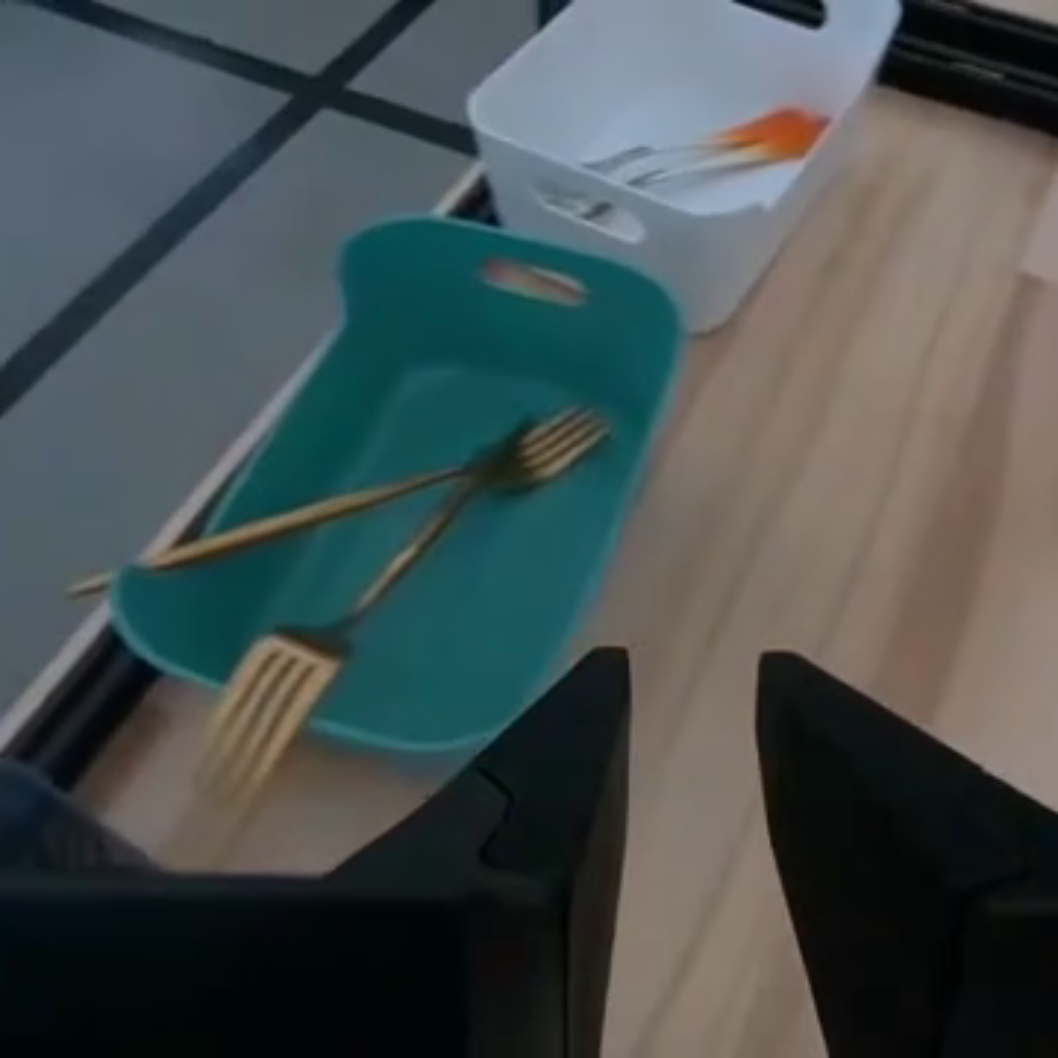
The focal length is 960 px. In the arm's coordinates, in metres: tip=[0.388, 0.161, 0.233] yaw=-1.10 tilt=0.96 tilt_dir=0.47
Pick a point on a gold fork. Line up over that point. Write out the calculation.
Gold fork: at (295, 662)
Going straight down, the gripper lands at: (657, 1022)
Error right in the picture ≈ -0.109 m
Error up in the picture ≈ 0.084 m
Picture right, in the arm's axes = (cos(yaw), sin(yaw)) = (cos(-1.10), sin(-1.10)) = (0.454, -0.891)
Picture up, in the arm's axes = (-sin(yaw), cos(yaw)) = (0.891, 0.454)
Move = error right × picture right + error up × picture up = -0.109 × (0.454, -0.891) + 0.084 × (0.891, 0.454) = (0.025, 0.135) m
New position = tip + move = (0.388, 0.161) + (0.025, 0.135) = (0.413, 0.296) m
Length of the move = √(0.025² + 0.135²) = 0.137 m
Lined up before the move (within 0.02 m)? 0.137 ≥ 0.02, so no
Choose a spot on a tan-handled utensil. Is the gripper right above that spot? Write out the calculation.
Tan-handled utensil: at (530, 439)
Going straight down, the gripper lands at: (657, 1022)
Error right in the picture ≈ -0.050 m
Error up in the picture ≈ 0.223 m
Picture right, in the arm's axes = (cos(yaw), sin(yaw)) = (cos(-1.10), sin(-1.10)) = (0.454, -0.891)
Picture up, in the arm's axes = (-sin(yaw), cos(yaw)) = (0.891, 0.454)
Move = error right × picture right + error up × picture up = -0.050 × (0.454, -0.891) + 0.223 × (0.891, 0.454) = (0.176, 0.146) m
New position = tip + move = (0.388, 0.161) + (0.176, 0.146) = (0.564, 0.307) m
Length of the move = √(0.176² + 0.146²) = 0.229 m
Lined up (within 0.02 m)? 0.229 ≥ 0.02, so no
